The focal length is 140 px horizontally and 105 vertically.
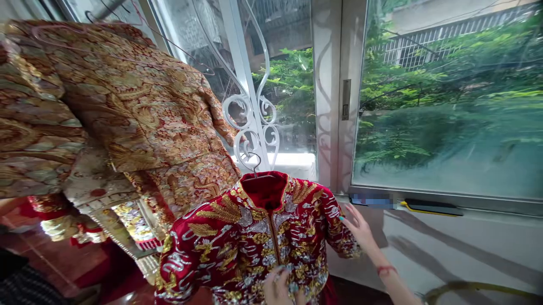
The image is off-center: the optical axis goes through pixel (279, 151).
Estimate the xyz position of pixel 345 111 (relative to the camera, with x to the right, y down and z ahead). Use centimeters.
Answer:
(25.7, -20.6, 52.6)

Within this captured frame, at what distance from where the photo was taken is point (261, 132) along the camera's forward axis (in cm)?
37.7

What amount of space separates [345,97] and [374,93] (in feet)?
7.35

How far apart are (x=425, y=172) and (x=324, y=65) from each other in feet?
2.27

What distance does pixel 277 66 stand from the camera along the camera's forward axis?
2.63 meters

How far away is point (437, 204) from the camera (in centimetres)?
62.2

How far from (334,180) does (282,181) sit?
41.2 cm

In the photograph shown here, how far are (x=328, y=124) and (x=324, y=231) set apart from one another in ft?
1.70

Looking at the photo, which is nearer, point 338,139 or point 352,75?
point 352,75

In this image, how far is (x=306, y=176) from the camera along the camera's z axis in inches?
40.84

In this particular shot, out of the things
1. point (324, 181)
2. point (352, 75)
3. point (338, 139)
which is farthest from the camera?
point (324, 181)

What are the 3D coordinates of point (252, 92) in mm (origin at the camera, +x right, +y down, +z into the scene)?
(-65, -186, 326)

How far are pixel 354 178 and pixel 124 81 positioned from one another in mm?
928

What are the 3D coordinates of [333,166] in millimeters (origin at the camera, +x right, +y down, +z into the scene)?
(260, 96, 645)

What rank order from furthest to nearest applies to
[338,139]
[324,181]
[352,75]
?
1. [324,181]
2. [338,139]
3. [352,75]

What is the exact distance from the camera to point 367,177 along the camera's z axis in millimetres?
649

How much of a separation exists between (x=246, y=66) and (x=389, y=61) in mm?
6416

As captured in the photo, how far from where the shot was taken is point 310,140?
2.115 feet

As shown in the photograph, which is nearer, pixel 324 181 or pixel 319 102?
pixel 319 102

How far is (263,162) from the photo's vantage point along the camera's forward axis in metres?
0.40

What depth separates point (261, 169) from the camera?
1.362 ft

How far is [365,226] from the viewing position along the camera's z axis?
39.4 centimetres
